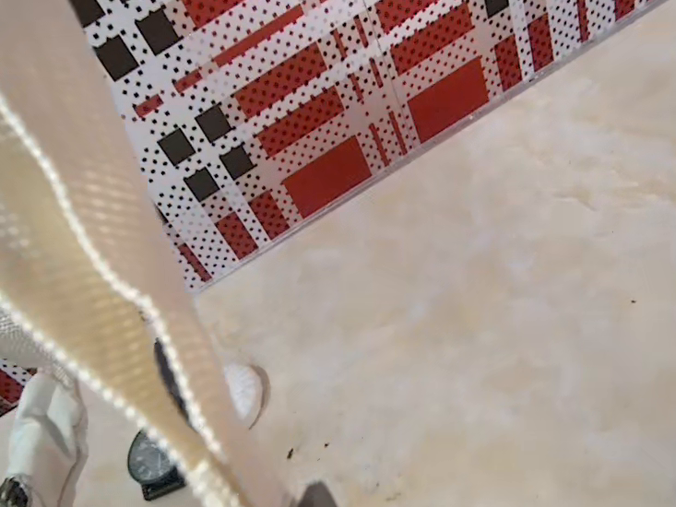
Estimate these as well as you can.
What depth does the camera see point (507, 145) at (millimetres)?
Its depth is about 415 mm.
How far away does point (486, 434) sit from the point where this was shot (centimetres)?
It's 28.8 cm away.
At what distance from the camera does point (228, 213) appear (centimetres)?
Maybe 49.7 cm.
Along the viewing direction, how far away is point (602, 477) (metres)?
Approximately 0.255 m.
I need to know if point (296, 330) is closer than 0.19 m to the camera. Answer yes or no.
No
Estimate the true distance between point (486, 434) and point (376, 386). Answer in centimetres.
They're about 6.6 cm apart.
